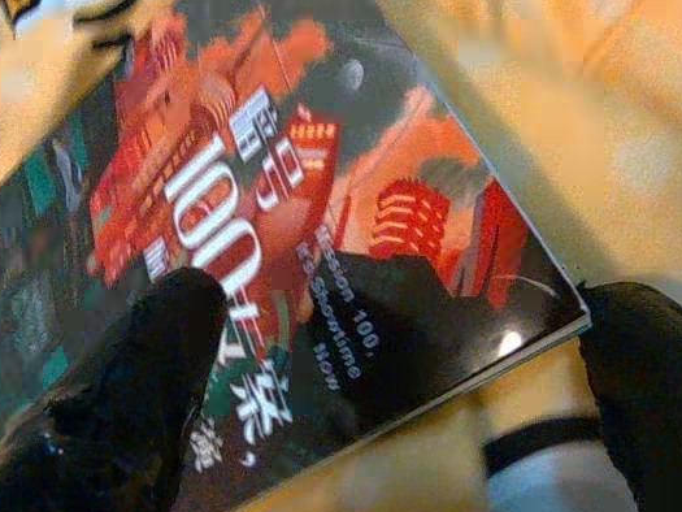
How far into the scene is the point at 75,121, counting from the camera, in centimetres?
Depth: 17.7 centimeters.
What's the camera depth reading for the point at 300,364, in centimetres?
The camera is 11.7 centimeters from the point at 300,364.
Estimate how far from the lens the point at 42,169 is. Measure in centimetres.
The camera is 18.3 centimeters from the point at 42,169.
